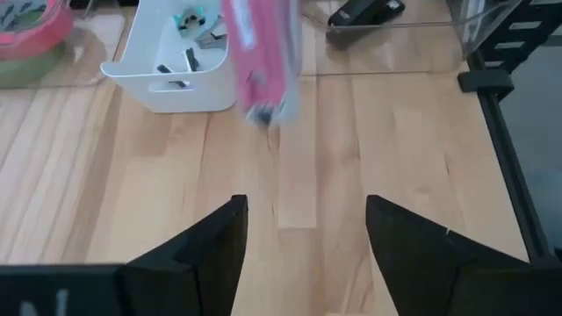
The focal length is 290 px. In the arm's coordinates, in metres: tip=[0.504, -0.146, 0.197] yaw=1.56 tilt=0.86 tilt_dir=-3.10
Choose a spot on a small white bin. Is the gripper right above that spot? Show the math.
Small white bin: pixel (154, 42)
Going straight down, the gripper lands at: (305, 276)
Error right in the picture ~ -0.199 m
Error up in the picture ~ 0.299 m
Picture right, in the arm's axes = (cos(yaw), sin(yaw)) = (cos(1.56), sin(1.56)) = (0.011, 1.000)
Picture up, in the arm's axes = (-sin(yaw), cos(yaw)) = (-1.000, 0.011)
Move = error right * picture right + error up * picture up = -0.199 * (0.011, 1.000) + 0.299 * (-1.000, 0.011) = (-0.301, -0.196) m
Target = tip + move = (0.504, -0.146) + (-0.301, -0.196) = (0.203, -0.342) m
Distance to move = sqrt((-0.301)**2 + (-0.196)**2) = 0.359 m
Lined up (within 0.02 m)? 0.359 >= 0.02, so no
